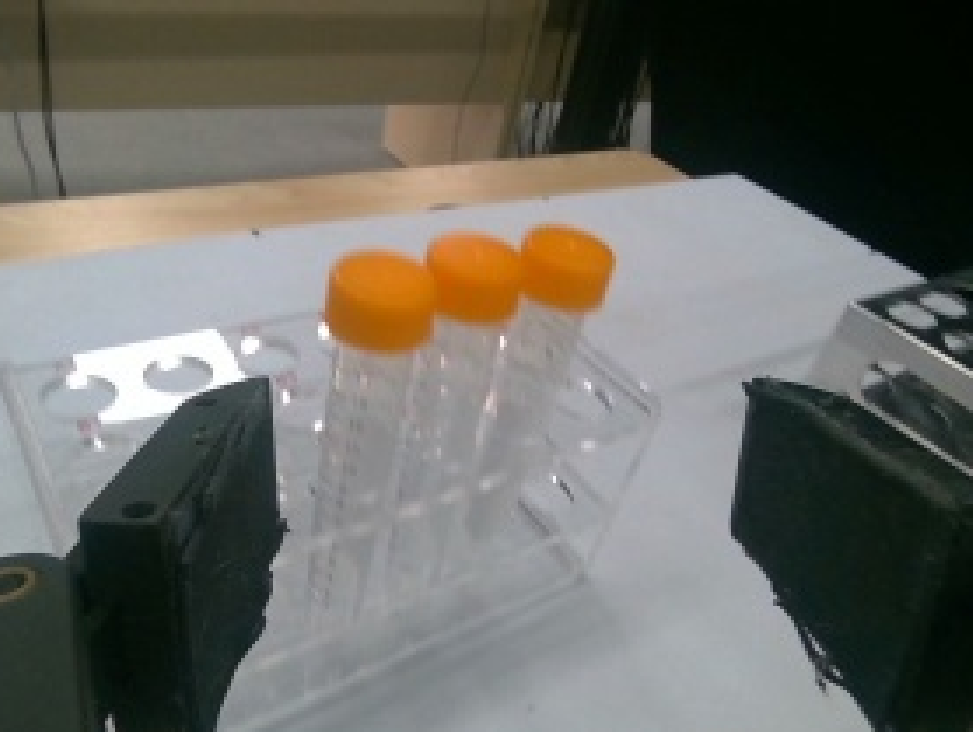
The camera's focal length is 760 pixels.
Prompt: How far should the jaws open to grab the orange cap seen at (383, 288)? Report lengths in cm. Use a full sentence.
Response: From the image, the width of the orange cap seen at (383, 288) is estimated at 1.9 centimeters.

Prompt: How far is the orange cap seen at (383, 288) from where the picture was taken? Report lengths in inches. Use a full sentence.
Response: The orange cap seen at (383, 288) sits 5.5 inches from the camera.

